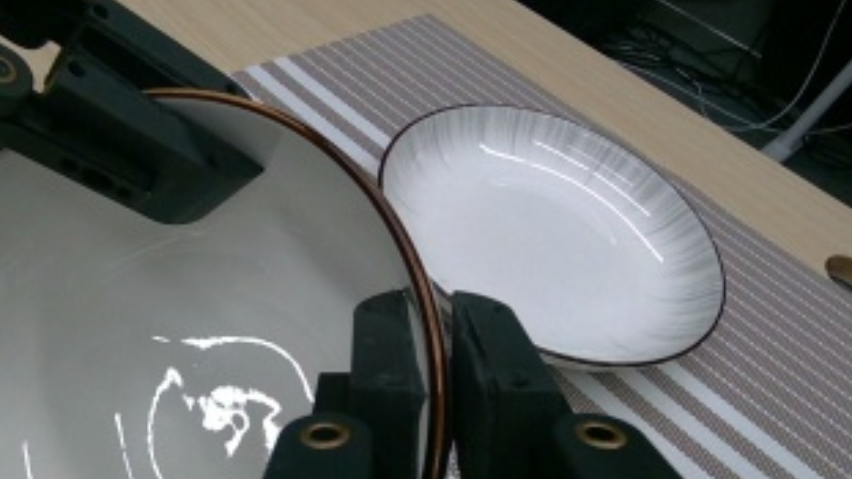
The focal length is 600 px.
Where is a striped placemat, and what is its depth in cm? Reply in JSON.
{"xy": [798, 417], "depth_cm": 29.3}
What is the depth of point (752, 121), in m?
1.82
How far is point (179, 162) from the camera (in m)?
0.11
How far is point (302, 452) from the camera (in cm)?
6.1
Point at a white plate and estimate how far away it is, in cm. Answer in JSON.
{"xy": [554, 225], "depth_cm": 33.4}
